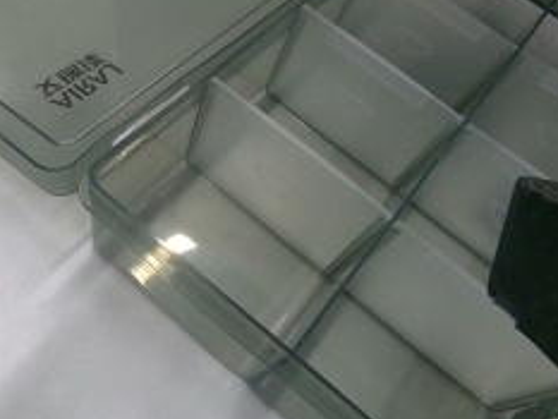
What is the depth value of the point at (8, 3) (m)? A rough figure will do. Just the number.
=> 0.19
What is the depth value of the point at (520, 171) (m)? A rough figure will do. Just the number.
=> 0.17
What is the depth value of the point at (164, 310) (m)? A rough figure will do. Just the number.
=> 0.15
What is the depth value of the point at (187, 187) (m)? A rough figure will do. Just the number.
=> 0.18
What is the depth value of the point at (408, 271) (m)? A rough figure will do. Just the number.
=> 0.15
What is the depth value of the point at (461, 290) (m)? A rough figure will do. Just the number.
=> 0.14
